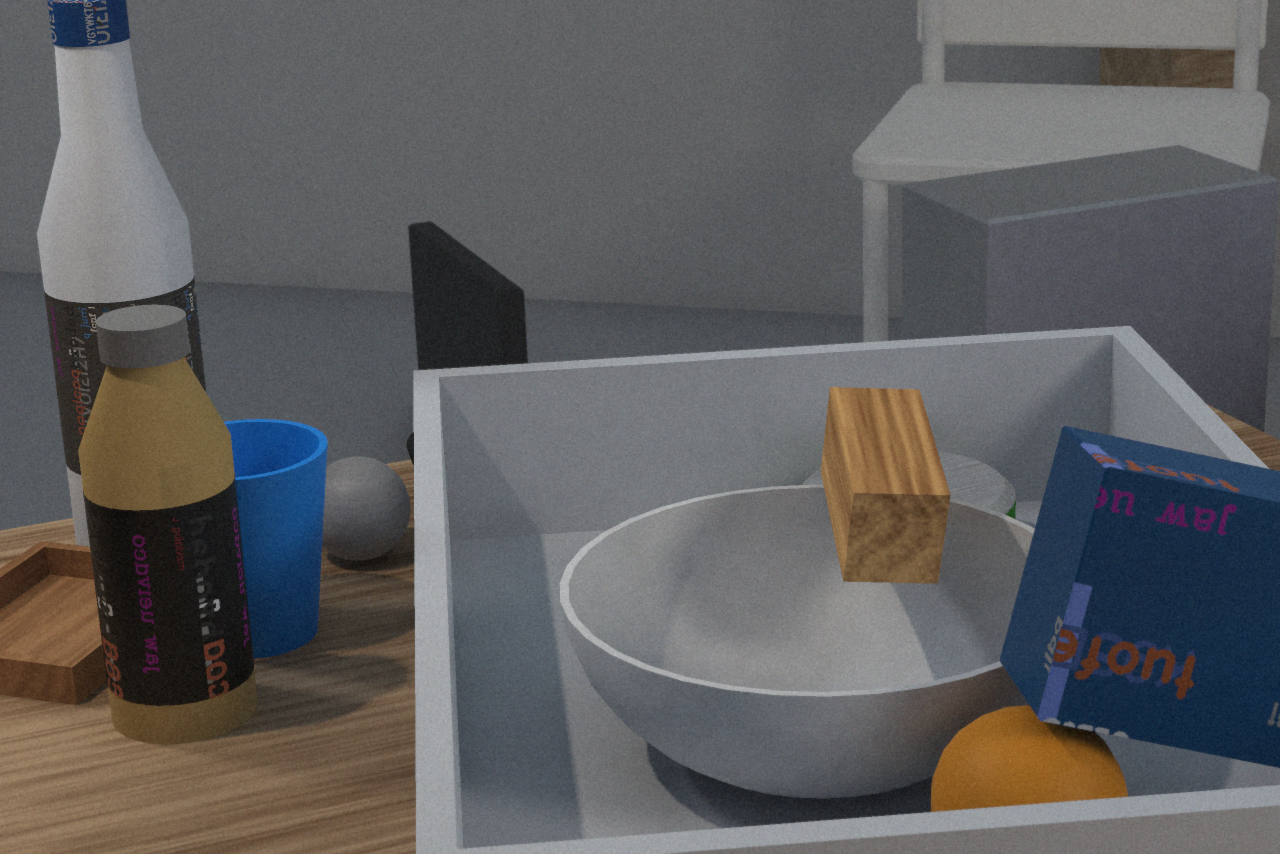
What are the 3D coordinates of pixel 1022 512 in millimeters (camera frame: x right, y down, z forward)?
(160, 36, 984)

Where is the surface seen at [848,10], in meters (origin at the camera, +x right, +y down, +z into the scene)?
(0.304, -0.608, 3.426)

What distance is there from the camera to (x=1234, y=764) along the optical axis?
773 mm

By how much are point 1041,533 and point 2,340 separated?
3.12 m

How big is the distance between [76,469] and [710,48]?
2629 mm

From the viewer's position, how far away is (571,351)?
3.46m

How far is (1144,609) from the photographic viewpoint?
65.8 centimetres

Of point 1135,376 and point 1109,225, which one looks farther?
point 1109,225

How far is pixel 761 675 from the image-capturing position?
83.5 cm

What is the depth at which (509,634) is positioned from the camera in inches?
34.98

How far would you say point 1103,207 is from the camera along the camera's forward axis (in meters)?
2.26

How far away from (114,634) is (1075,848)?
1.191 feet

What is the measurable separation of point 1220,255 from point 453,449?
152.3cm

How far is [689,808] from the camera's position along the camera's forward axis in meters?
0.76

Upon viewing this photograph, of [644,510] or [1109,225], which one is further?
[1109,225]

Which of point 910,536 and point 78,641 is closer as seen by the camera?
point 910,536

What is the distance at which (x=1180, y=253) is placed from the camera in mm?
2310

